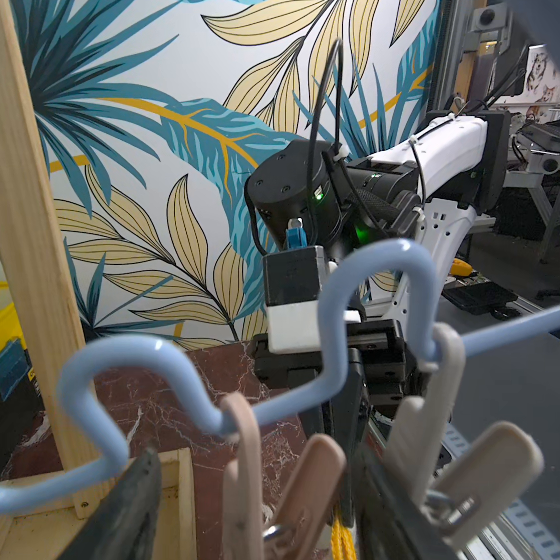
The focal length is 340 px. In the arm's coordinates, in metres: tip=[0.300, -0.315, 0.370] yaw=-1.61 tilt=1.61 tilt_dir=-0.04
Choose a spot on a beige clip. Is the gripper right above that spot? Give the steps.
Beige clip: pixel (239, 484)
Where the gripper would land: (256, 516)
Error right in the image ≈ -0.003 m
Error up in the image ≈ -0.018 m, after correcting for the viewing angle (in raw pixels, the point is above the landing spot)
Image right, in the arm's axes = (cos(yaw), sin(yaw)) = (cos(-1.61), sin(-1.61)) = (-0.039, -0.999)
Image up, in the arm's axes = (-sin(yaw), cos(yaw)) = (0.999, -0.039)
Move = error right × image right + error up × image up = -0.003 × (-0.039, -0.999) + (-0.018) × (0.999, -0.039) = (-0.018, 0.004) m
Goal = tip + move = (0.300, -0.315) + (-0.018, 0.004) = (0.282, -0.311) m
Length of the move = √((-0.018)² + 0.004²) = 0.018 m
Lined up (within 0.02 m)? 0.018 < 0.02, so yes
